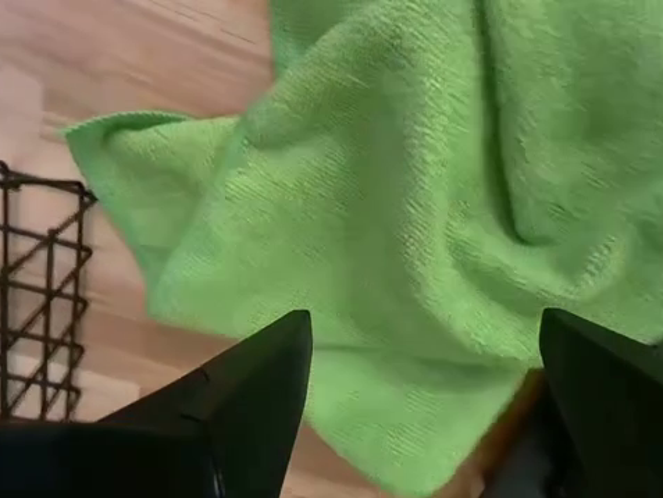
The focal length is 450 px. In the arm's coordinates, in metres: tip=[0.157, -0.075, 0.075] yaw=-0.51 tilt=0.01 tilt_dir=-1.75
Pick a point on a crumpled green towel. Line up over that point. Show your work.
Crumpled green towel: pixel (492, 181)
Going straight down, the gripper lands at: (422, 260)
Gap right in the image ≈ 0.025 m
Gap up in the image ≈ 0.023 m
Image right, in the arm's axes = (cos(yaw), sin(yaw)) = (cos(-0.51), sin(-0.51)) = (0.873, -0.488)
Image up, in the arm's axes = (-sin(yaw), cos(yaw)) = (0.488, 0.873)
Move = gap right × image right + gap up × image up = 0.025 × (0.873, -0.488) + 0.023 × (0.488, 0.873) = (0.033, 0.008) m
Goal = tip + move = (0.157, -0.075) + (0.033, 0.008) = (0.190, -0.067) m
Distance to move = √(0.033² + 0.008²) = 0.034 m
Lined up already (within 0.02 m)? 0.034 ≥ 0.02, so no
